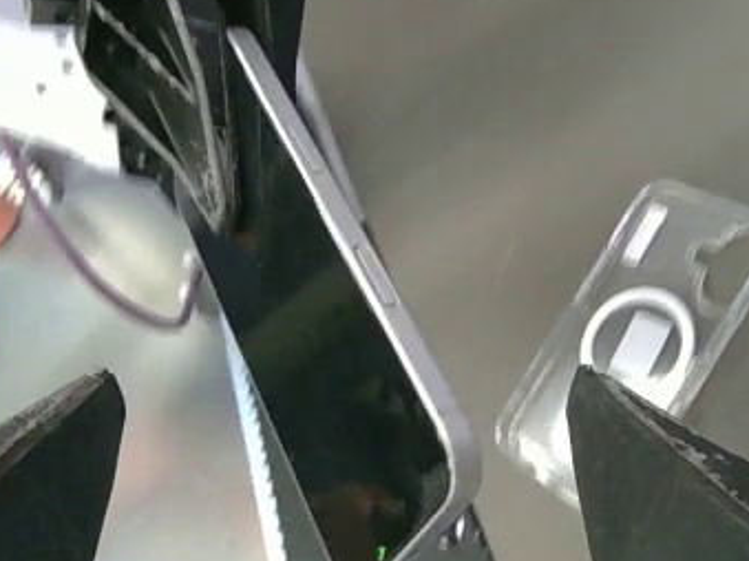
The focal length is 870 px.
<question>How far ahead of the fingertips is the phone at (x=359, y=405), measured along the gripper's pointing direction? [millimetres]</question>
<answer>21mm</answer>
<question>lateral delta fingertips to the phone at (x=359, y=405)
[millimetres]</question>
<answer>right by 2mm</answer>
